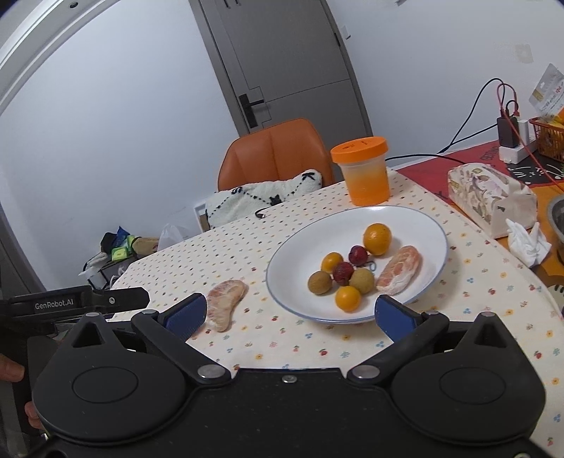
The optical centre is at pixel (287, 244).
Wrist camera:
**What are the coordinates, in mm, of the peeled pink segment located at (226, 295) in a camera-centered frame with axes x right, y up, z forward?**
(-85, -83, 337)

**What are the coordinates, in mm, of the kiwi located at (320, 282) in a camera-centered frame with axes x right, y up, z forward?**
(33, -54, 281)

